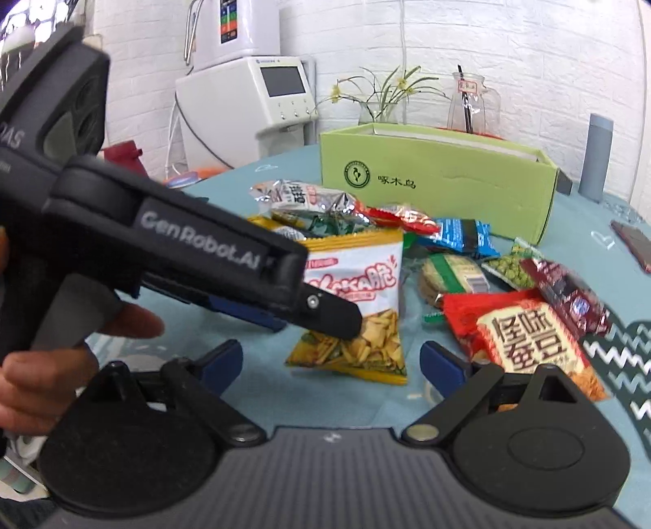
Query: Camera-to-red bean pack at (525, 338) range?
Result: 14.5 centimeters.
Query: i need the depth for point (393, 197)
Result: 34.5 centimeters.
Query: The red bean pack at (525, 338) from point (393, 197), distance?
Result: 23.9 centimeters.
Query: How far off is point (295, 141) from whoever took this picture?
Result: 89.7 centimeters.
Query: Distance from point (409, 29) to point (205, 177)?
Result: 73.3 centimeters.
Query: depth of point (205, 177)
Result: 83.3 centimeters.
